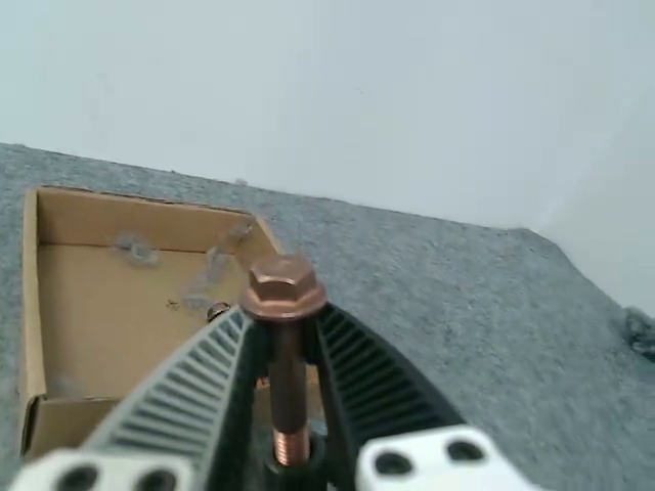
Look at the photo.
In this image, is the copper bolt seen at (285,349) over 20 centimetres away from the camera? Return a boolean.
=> False
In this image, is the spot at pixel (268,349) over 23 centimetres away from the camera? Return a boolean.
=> False
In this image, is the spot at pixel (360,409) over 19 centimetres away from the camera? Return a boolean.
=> False
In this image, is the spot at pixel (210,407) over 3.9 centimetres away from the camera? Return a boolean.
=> True
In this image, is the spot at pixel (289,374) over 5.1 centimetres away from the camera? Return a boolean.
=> True
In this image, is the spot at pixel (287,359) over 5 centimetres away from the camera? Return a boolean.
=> True
